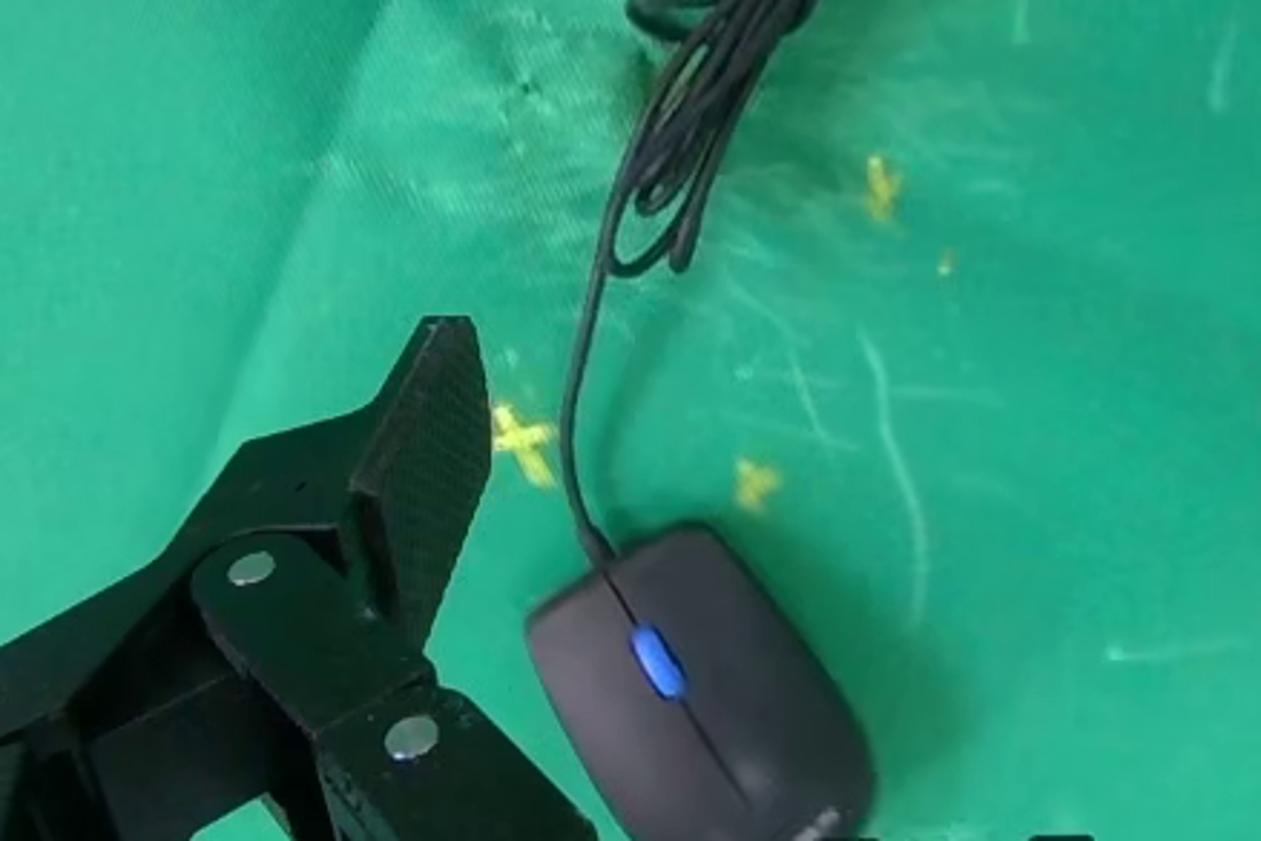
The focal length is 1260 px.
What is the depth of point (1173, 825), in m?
0.386
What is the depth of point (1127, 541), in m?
0.346
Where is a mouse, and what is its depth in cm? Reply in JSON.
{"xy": [699, 701], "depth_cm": 30.6}
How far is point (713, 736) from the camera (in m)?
0.307
